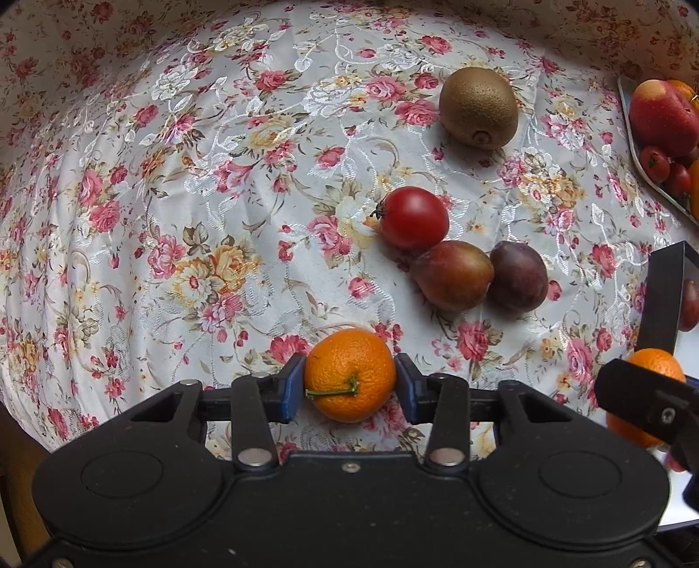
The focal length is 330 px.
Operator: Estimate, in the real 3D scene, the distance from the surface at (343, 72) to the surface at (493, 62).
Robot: Somewhere around 0.131 meters.
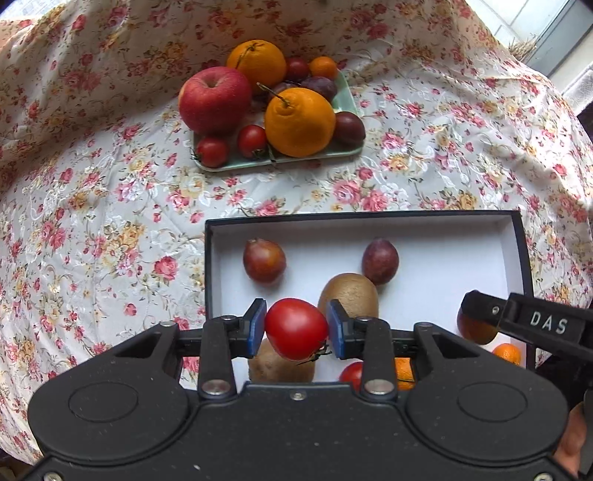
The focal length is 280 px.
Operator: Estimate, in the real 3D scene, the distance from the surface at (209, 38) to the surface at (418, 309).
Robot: Somewhere around 0.384 meters.
